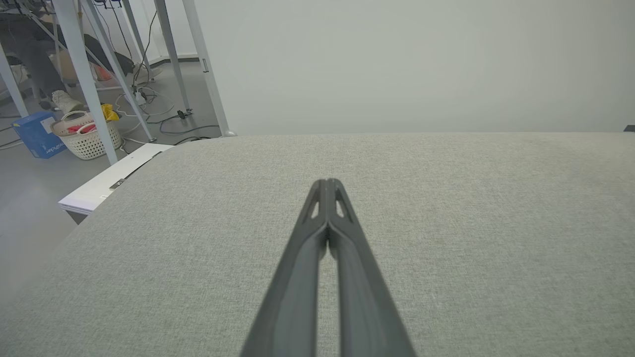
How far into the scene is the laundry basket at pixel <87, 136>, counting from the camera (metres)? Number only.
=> 1.130
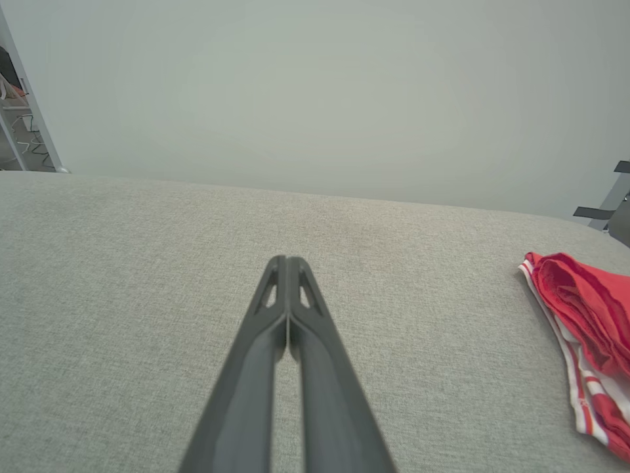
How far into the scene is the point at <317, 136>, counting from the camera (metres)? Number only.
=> 0.626
